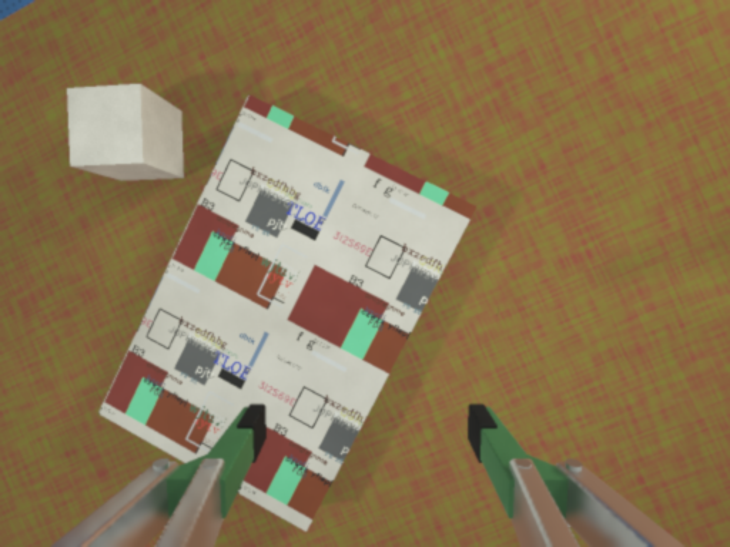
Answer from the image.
> Would you say the book at column 285, row 304 sits under 50cm away from the camera?
A. No
B. Yes
B
> which one closer to camera, the spot at column 34, row 116 or the cube at column 124, row 133?
A. the cube at column 124, row 133
B. the spot at column 34, row 116
A
> How far is the spot at column 639, row 447 from me, looking through this camera?
A. 28cm
B. 19cm
A
